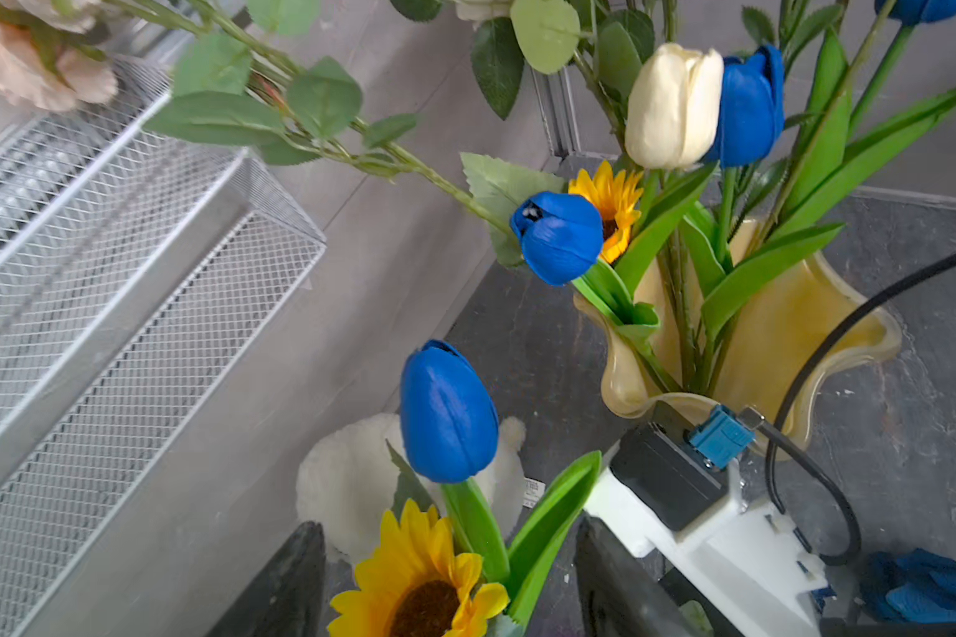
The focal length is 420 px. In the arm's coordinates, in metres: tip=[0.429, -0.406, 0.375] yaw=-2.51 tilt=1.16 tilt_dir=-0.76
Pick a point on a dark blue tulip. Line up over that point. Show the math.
Dark blue tulip: pixel (446, 414)
Where the gripper would land: (535, 588)
Error right in the picture ≈ -0.004 m
Error up in the picture ≈ 0.034 m
Picture right, in the arm's axes = (cos(yaw), sin(yaw)) = (cos(-2.51), sin(-2.51)) = (-0.807, -0.590)
Picture up, in the arm's axes = (-sin(yaw), cos(yaw)) = (0.590, -0.807)
Move = error right · picture right + error up · picture up = -0.004 · (-0.807, -0.590) + 0.034 · (0.590, -0.807) = (0.023, -0.025) m
Target = tip + move = (0.429, -0.406) + (0.023, -0.025) = (0.452, -0.431) m
Distance to move = √(0.023² + (-0.025)²) = 0.034 m
Lined up before moving (within 0.02 m)? 0.034 ≥ 0.02, so no
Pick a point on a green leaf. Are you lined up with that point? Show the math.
Green leaf: pixel (786, 251)
Where the gripper would land: (535, 588)
Error right in the picture ≈ 0.137 m
Error up in the picture ≈ 0.126 m
Picture right, in the arm's axes = (cos(yaw), sin(yaw)) = (cos(-2.51), sin(-2.51)) = (-0.807, -0.590)
Picture up, in the arm's axes = (-sin(yaw), cos(yaw)) = (0.590, -0.807)
Move = error right · picture right + error up · picture up = 0.137 · (-0.807, -0.590) + 0.126 · (0.590, -0.807) = (-0.036, -0.183) m
Target = tip + move = (0.429, -0.406) + (-0.036, -0.183) = (0.393, -0.589) m
Distance to move = √((-0.036)² + (-0.183)²) = 0.187 m
Lined up (within 0.02 m)? 0.187 ≥ 0.02, so no
